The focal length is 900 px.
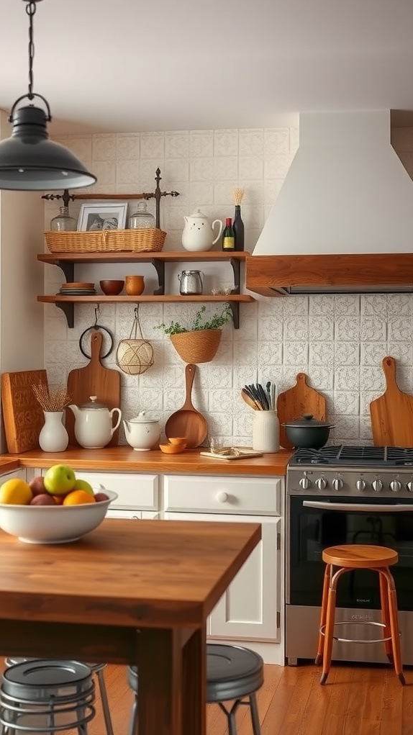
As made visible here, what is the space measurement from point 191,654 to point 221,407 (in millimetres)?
2587

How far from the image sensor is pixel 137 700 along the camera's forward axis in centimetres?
202

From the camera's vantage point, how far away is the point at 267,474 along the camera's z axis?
13.5 feet

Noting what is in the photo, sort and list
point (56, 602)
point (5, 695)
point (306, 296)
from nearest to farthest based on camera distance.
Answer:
point (56, 602), point (5, 695), point (306, 296)

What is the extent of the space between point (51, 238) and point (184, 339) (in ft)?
2.90

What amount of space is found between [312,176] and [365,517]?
1643 mm

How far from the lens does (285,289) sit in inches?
176

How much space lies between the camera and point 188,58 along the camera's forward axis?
11.8 ft

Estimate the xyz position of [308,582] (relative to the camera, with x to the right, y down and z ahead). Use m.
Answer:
(0.46, 0.98, 4.07)

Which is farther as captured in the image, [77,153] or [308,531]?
[77,153]

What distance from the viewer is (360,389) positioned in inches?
183

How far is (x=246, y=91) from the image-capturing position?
160 inches

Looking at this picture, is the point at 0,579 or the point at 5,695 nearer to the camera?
the point at 0,579

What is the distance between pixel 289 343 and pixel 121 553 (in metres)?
2.58

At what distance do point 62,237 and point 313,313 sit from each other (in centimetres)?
137

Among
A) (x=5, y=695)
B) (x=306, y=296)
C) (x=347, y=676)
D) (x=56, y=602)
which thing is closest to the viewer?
(x=56, y=602)

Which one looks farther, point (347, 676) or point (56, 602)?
point (347, 676)

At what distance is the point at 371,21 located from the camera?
3.18 m

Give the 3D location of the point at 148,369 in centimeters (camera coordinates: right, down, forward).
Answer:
(-32, 1, 489)

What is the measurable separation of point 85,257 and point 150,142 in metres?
0.74

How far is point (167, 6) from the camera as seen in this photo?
302 cm

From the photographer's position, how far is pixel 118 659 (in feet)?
6.56

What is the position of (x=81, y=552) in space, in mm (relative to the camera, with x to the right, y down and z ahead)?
(-322, 477, 2311)
